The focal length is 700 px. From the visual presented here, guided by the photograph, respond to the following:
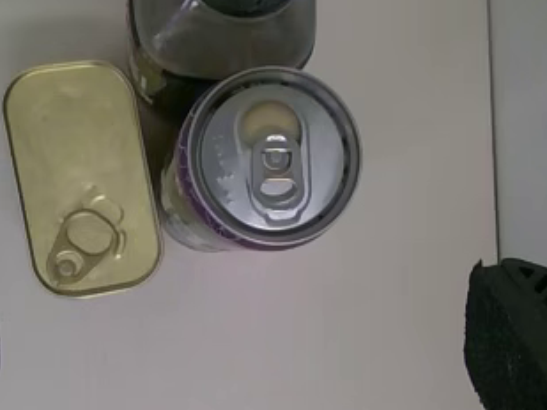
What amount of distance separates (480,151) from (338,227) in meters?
0.097

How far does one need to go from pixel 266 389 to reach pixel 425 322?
97mm

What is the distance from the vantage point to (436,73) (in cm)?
39.6

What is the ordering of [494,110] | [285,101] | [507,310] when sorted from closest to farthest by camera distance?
1. [507,310]
2. [285,101]
3. [494,110]

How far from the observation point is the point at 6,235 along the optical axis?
33.7 centimetres

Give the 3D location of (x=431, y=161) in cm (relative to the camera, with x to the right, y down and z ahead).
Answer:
(8.8, -2.4, 39.2)

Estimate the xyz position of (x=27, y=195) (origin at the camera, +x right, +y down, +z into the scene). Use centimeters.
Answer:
(-10.5, -0.4, 29.8)

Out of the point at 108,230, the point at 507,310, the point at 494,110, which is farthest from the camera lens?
the point at 494,110

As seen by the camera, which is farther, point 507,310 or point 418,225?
point 418,225

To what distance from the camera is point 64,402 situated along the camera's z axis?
33.7cm

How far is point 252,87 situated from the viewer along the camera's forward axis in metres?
0.215

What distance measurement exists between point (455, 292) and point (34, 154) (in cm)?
23.5

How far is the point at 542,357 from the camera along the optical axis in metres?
0.086

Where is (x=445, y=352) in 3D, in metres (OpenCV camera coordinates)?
(0.096, 0.083, 0.385)

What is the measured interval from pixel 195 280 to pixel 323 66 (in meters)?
0.134

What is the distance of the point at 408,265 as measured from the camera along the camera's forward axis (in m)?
0.384

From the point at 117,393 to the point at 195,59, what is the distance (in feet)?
0.607

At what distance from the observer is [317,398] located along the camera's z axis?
366 millimetres

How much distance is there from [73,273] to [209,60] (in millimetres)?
117

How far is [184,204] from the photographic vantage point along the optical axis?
0.225 metres

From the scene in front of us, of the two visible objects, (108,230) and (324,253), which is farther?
(324,253)

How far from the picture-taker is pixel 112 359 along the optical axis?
1.128ft
